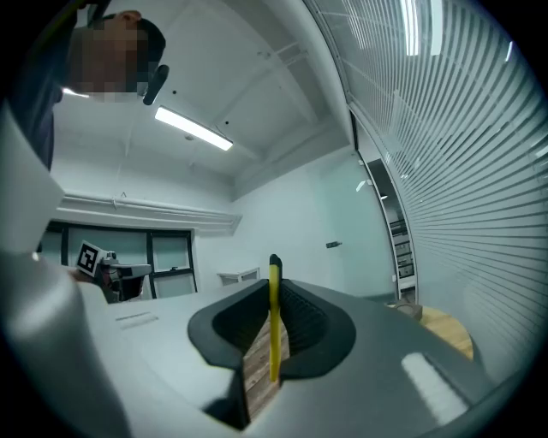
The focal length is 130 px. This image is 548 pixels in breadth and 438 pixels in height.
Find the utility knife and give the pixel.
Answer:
(275, 316)

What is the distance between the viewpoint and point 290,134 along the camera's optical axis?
2.58m

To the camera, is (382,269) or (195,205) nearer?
(382,269)

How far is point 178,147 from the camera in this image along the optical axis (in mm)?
2139

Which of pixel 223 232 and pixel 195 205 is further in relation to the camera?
pixel 223 232

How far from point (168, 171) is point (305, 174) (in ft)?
9.29

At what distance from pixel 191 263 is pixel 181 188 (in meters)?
1.68

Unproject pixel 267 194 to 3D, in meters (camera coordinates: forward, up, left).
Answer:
(2.699, 0.475, 0.171)

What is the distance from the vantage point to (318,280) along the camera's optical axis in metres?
1.88

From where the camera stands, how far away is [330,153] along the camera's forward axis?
1995 millimetres

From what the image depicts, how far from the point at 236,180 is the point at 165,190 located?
6.069 ft

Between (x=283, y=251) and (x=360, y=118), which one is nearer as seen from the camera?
(x=360, y=118)

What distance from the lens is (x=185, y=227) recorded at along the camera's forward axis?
2.39 meters

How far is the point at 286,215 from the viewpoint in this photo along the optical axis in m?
2.36

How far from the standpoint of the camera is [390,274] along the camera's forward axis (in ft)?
4.34

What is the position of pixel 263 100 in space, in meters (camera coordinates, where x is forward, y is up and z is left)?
(1.727, 1.956, 0.208)

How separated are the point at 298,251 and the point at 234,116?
2645mm

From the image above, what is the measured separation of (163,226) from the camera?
2.01 m
